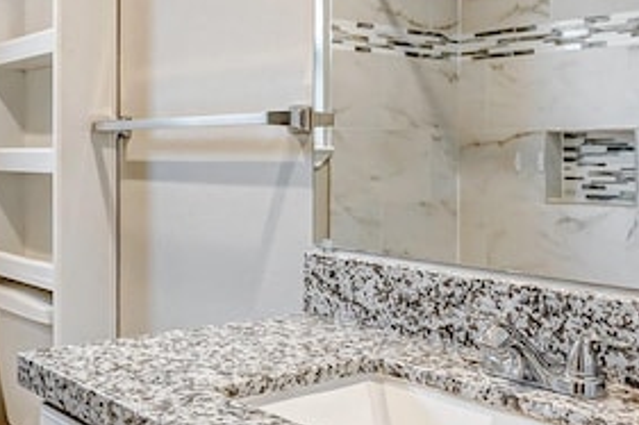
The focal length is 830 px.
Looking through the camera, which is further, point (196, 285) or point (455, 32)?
point (196, 285)

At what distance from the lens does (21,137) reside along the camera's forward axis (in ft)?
7.49

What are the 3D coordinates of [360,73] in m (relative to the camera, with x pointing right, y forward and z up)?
(0.07, 1.41, 0.23)

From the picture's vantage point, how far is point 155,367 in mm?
1052

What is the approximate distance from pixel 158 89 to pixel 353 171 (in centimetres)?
62

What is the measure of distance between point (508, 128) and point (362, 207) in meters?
0.30

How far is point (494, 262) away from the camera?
4.01 feet

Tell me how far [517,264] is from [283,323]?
15.2 inches

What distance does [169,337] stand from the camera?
121 cm

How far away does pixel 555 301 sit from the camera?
3.72 feet

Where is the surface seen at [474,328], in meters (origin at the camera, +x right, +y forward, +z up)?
(0.21, 1.21, -0.16)

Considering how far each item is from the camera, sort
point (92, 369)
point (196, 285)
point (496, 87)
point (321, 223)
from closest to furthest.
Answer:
point (92, 369)
point (496, 87)
point (321, 223)
point (196, 285)

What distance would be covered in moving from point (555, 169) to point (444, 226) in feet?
0.62

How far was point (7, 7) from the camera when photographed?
224 centimetres

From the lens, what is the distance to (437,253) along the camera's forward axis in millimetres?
1292

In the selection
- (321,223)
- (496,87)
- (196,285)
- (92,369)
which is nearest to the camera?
(92,369)

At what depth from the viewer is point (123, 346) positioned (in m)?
1.15

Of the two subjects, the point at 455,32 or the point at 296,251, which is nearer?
the point at 455,32

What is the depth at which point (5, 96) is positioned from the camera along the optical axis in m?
2.25

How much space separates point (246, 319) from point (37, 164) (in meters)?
0.69

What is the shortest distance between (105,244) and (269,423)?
1157 mm

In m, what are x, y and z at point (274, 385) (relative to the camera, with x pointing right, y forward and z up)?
(-0.06, 1.05, -0.21)

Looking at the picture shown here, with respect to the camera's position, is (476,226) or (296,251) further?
(296,251)
